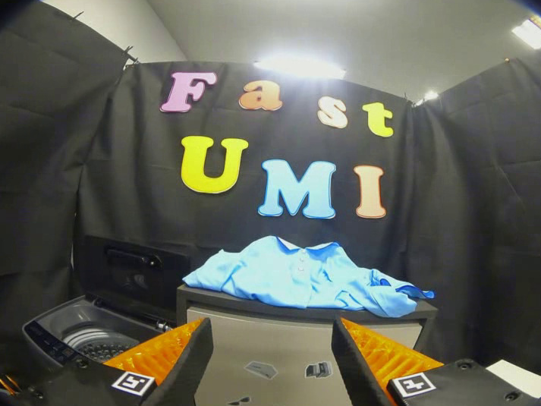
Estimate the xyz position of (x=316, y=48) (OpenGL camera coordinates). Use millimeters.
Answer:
(463, 1914, -2138)

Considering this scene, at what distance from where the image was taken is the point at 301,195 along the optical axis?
118.1 cm

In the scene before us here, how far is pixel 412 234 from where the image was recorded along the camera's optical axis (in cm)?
115.3

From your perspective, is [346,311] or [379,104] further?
[379,104]

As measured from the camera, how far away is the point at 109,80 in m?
1.012

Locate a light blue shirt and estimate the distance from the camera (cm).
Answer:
(304, 276), 42.0 cm

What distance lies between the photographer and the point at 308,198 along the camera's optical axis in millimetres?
1177

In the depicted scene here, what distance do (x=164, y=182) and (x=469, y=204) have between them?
1.484 meters

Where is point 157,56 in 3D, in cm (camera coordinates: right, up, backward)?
(-104.5, 158.4, -172.9)

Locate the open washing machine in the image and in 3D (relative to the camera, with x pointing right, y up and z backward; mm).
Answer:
[91, 329], at (-520, -391, -475)

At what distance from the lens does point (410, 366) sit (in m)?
0.074

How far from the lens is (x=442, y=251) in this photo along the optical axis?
3.180ft

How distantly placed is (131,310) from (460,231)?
1359 millimetres

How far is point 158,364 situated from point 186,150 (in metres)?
1.219

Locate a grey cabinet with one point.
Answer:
(273, 389)

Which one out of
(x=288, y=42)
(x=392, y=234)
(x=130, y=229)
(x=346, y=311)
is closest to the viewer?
(x=346, y=311)

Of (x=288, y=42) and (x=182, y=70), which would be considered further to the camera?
(x=288, y=42)

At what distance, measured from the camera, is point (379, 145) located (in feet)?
4.101

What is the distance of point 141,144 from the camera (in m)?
1.099

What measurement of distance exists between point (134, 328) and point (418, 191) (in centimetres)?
143.9
